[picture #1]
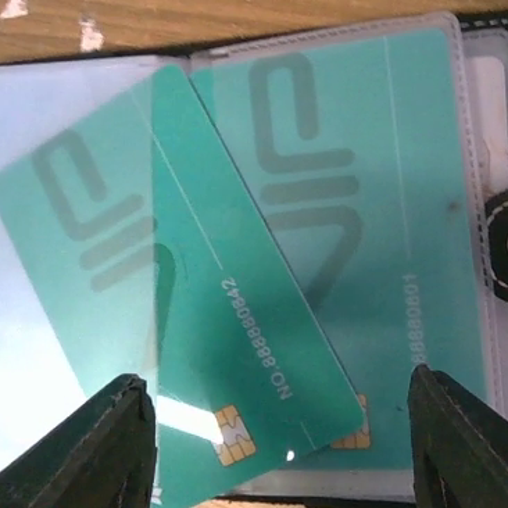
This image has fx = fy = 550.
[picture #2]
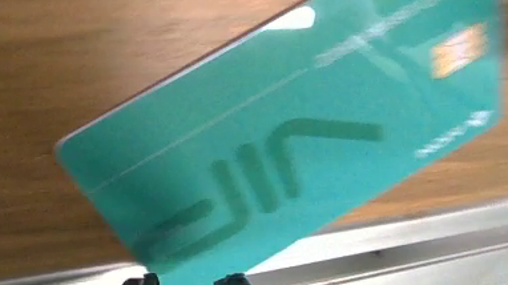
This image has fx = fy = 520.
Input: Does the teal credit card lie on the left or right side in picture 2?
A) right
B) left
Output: A
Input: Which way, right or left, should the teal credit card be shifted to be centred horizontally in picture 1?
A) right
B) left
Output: A
